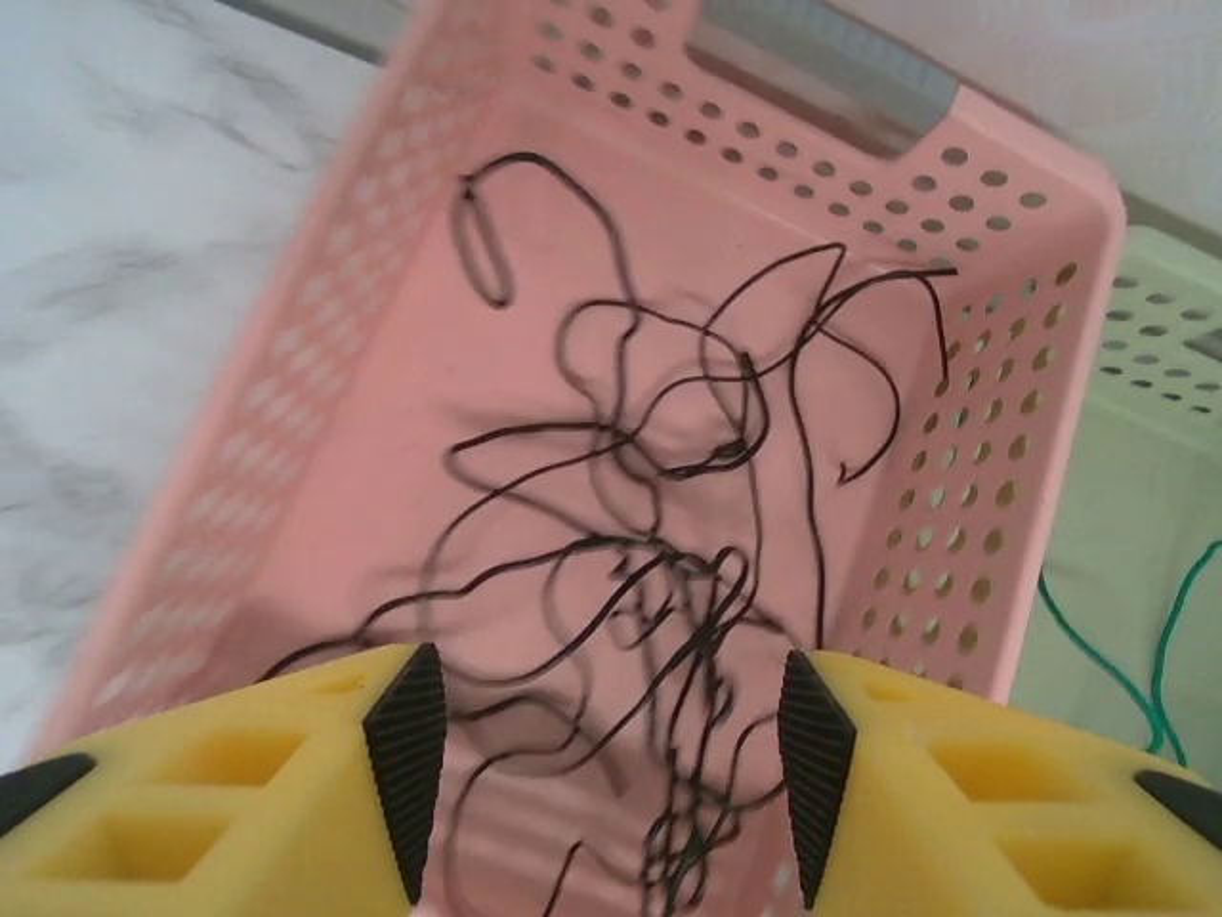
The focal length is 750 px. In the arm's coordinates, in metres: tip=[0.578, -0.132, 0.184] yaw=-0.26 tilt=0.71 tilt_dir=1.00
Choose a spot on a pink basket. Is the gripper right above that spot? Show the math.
Pink basket: pixel (298, 511)
Where the gripper would land: (498, 618)
Error right in the image ~ -0.066 m
Error up in the image ~ 0.033 m
Image right, in the arm's axes = (cos(yaw), sin(yaw)) = (cos(-0.26), sin(-0.26)) = (0.966, -0.257)
Image up, in the arm's axes = (-sin(yaw), cos(yaw)) = (0.257, 0.966)
Move = error right * image right + error up * image up = -0.066 * (0.966, -0.257) + 0.033 * (0.257, 0.966) = (-0.055, 0.049) m
Target = tip + move = (0.578, -0.132) + (-0.055, 0.049) = (0.523, -0.083) m
Distance to move = sqrt((-0.055)**2 + 0.049**2) = 0.074 m
Lined up (within 0.02 m)? 0.074 >= 0.02, so no
